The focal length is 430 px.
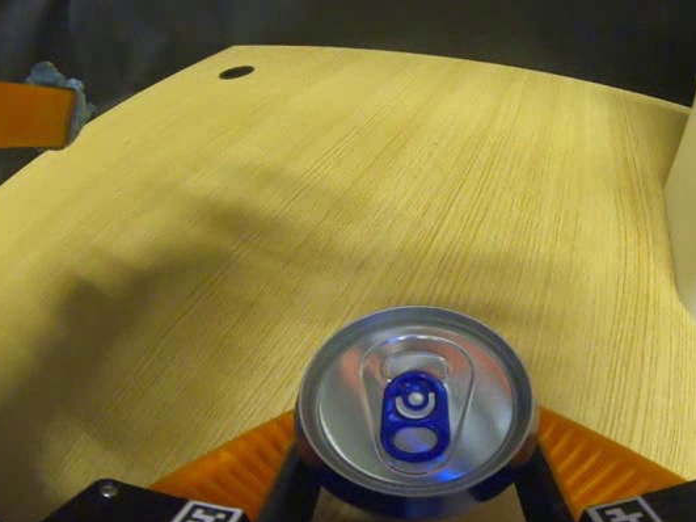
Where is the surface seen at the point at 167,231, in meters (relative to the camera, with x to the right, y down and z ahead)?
(-0.145, -0.024, 0.314)

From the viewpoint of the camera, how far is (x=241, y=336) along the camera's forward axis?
241 millimetres

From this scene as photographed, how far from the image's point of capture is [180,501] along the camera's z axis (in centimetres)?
7.9

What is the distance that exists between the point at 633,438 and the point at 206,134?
471 mm

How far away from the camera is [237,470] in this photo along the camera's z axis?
10.6 cm

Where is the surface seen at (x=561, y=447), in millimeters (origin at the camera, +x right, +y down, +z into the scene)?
(62, 67, 104)

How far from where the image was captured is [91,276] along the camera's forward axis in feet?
0.944

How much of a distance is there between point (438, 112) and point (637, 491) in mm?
416

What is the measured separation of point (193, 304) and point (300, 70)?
0.423 metres

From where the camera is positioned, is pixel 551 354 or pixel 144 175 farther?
pixel 144 175

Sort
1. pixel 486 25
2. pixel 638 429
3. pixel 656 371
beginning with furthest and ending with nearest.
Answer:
pixel 486 25
pixel 656 371
pixel 638 429

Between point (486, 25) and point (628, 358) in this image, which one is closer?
point (628, 358)

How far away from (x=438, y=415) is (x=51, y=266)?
0.352 m

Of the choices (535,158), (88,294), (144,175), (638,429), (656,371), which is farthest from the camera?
(144,175)

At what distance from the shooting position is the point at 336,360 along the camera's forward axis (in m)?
0.112

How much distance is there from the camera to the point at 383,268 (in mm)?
266

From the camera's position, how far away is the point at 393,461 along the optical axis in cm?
9.4

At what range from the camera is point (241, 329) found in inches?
9.61

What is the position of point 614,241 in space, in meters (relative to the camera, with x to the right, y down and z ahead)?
(0.188, -0.013, 0.256)

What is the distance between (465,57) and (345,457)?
1.876ft

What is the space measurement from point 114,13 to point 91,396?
25.53 inches

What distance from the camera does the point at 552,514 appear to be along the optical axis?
7.4 centimetres
